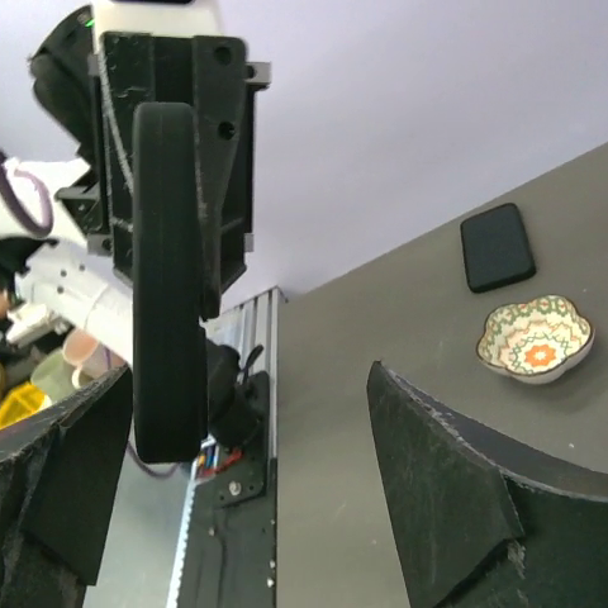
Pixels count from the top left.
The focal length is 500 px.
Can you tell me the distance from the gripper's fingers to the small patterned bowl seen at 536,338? around 0.429 m
